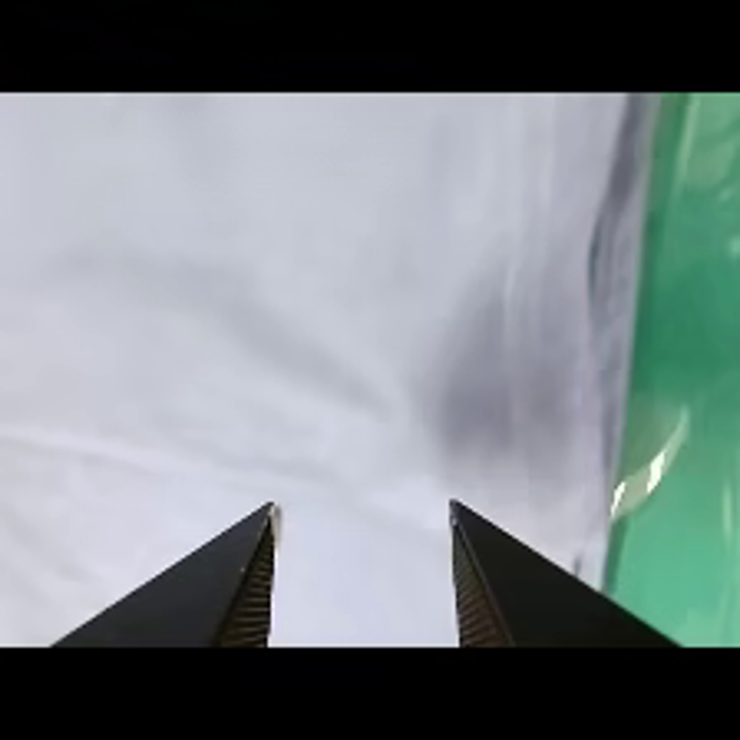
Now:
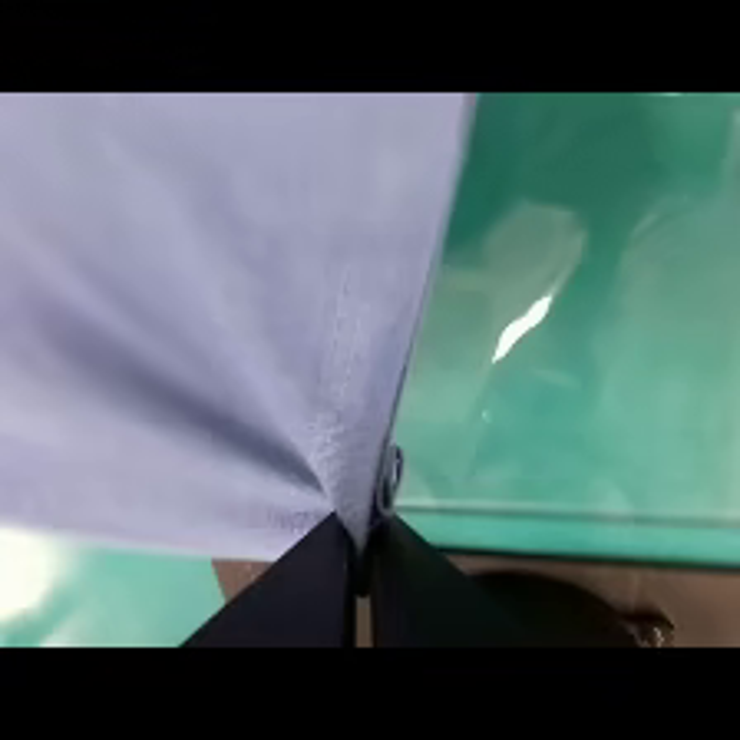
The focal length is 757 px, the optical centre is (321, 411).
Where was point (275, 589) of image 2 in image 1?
on the gripper
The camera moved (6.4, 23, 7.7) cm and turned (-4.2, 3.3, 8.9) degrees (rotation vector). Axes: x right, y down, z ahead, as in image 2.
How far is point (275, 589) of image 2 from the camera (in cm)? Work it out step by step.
Match in image 1: it moves with the camera, so can't triangulate
Depth by eye ~ 12.1 cm
